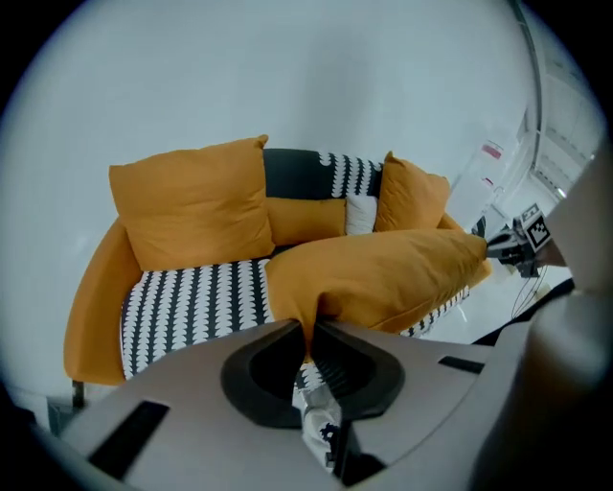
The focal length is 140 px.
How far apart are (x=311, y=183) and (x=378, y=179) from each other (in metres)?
0.331

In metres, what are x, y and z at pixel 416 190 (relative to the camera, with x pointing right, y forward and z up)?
(0.472, 0.503, 0.234)

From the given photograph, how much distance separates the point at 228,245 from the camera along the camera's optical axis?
0.394 meters

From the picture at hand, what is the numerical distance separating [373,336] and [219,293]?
1.377 feet

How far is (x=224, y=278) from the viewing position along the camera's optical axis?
1.328 feet

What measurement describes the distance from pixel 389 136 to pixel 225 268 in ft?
2.838

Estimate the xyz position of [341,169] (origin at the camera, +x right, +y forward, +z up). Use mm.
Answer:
(148, 532, 306)

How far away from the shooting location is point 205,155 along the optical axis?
0.285m

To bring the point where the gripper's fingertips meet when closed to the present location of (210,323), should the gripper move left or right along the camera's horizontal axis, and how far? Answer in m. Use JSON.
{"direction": "left", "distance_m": 0.253}

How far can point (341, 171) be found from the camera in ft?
1.757

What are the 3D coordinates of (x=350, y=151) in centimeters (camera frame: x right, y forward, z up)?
(19.6, 54.4, 40.7)

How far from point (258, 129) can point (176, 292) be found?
1.936ft

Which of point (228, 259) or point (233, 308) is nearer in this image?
point (233, 308)

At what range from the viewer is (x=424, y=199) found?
53.5cm

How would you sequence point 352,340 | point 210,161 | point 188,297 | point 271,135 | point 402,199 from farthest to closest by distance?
point 402,199
point 271,135
point 188,297
point 210,161
point 352,340

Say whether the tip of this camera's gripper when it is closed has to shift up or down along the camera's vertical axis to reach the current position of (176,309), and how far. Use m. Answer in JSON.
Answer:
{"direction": "down", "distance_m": 0.127}

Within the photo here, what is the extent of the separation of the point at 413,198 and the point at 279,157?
56.9 cm

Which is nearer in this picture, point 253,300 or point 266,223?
point 253,300

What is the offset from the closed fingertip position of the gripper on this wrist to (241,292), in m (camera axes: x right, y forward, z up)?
(-0.187, 0.276, -0.080)

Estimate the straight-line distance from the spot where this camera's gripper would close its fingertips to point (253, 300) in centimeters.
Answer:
32.1

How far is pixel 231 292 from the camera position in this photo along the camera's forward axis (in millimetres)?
378

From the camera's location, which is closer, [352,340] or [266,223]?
[352,340]

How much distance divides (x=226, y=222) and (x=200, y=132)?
347 millimetres

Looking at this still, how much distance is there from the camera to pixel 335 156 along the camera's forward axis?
522 mm

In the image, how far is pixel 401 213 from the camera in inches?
21.98

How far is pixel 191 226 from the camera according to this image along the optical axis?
327mm

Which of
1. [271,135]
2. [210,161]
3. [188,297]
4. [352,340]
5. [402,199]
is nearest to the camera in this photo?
[352,340]
